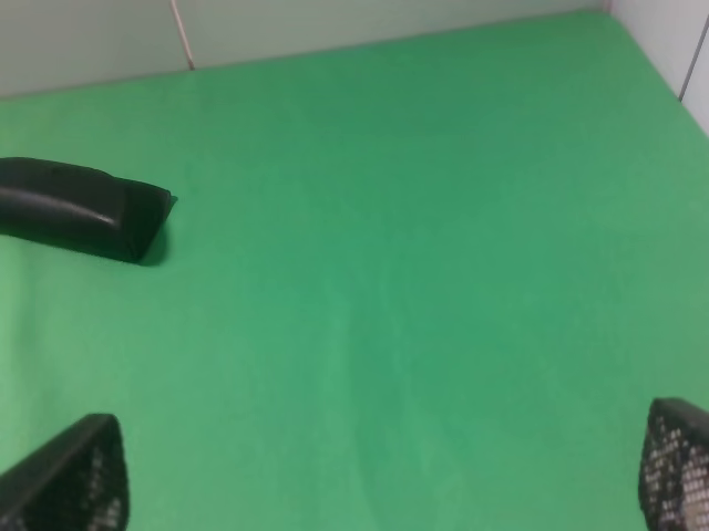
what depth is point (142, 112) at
Looks like 628 mm.
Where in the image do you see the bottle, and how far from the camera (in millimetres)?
I can't answer that: there isn't a bottle in the photo.
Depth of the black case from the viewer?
About 478 mm from the camera.
